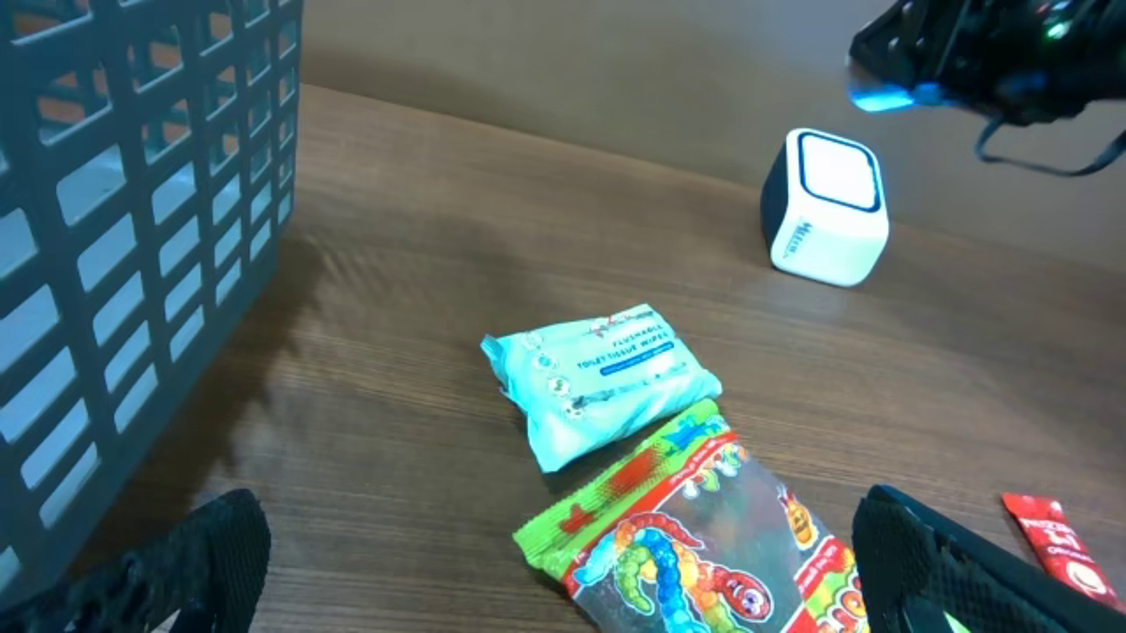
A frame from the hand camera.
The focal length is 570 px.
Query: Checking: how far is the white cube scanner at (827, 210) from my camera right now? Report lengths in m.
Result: 0.465
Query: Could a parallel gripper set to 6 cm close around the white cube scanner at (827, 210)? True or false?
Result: False
